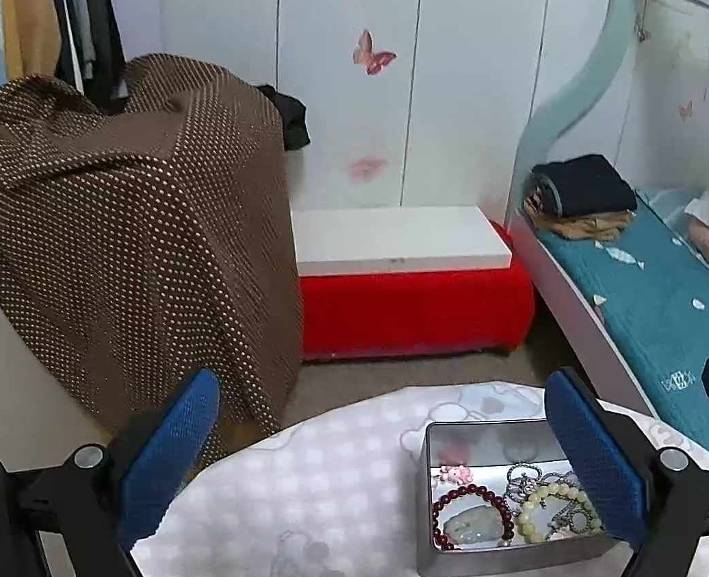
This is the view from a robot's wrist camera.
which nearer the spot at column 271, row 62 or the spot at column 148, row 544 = the spot at column 148, row 544
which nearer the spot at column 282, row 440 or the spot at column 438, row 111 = the spot at column 282, row 440
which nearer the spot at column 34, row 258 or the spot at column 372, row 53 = the spot at column 34, row 258
